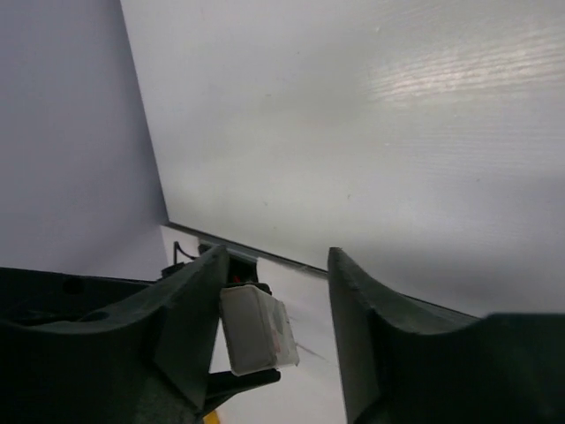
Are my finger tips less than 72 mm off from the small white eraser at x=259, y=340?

Yes.

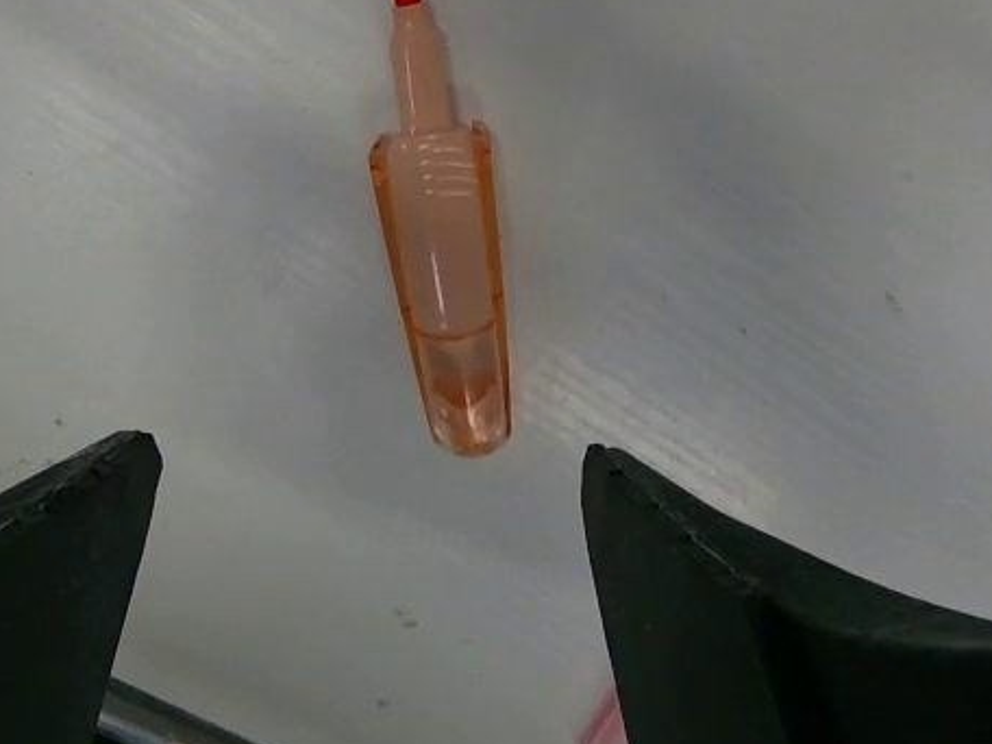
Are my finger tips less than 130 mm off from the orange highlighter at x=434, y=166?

Yes.

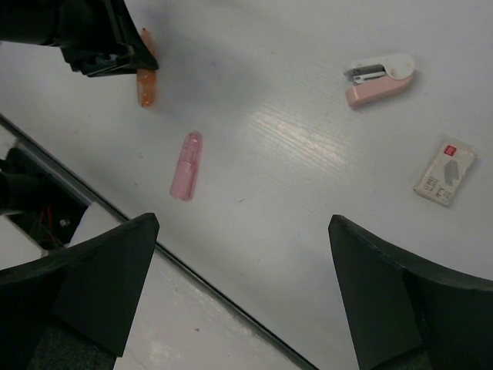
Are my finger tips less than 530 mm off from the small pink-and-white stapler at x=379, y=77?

Yes.

